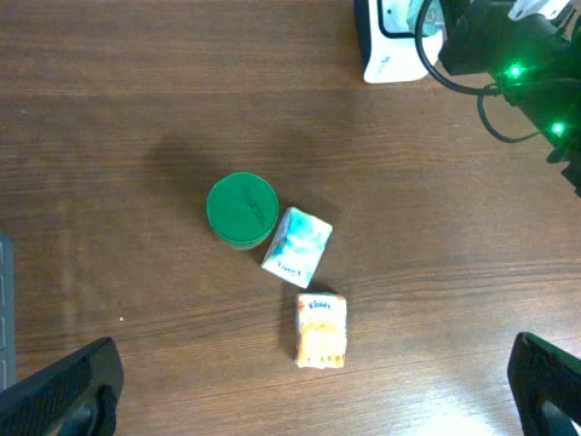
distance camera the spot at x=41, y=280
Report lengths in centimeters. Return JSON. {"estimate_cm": 41.1}
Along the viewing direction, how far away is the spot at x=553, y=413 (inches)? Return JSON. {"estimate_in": 3.0}
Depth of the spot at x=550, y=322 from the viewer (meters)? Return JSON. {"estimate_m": 0.478}
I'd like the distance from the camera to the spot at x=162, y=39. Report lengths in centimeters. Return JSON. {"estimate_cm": 46.8}
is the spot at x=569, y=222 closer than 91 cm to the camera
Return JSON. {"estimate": true}
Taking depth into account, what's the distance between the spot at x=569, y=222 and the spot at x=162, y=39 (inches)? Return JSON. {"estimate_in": 22.5}
